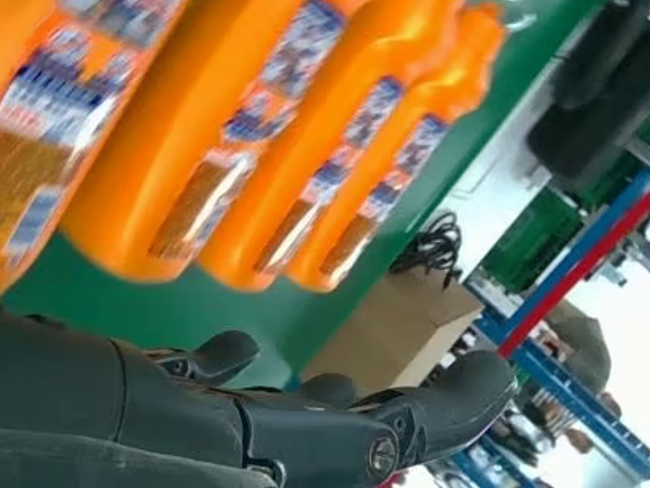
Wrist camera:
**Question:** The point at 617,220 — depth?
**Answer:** 2354 mm

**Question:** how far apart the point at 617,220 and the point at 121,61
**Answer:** 2359 mm

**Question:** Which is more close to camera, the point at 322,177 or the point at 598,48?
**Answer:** The point at 322,177

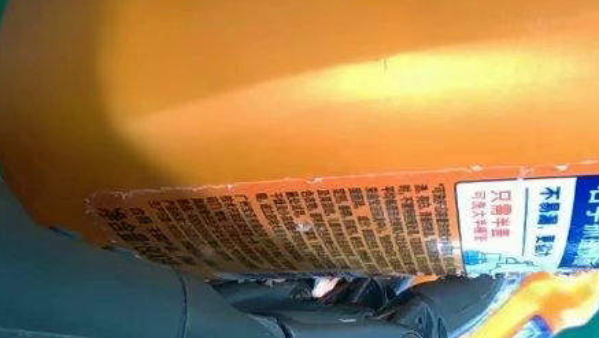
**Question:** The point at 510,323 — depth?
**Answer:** 406 mm

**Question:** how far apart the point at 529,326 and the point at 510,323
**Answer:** 19 mm

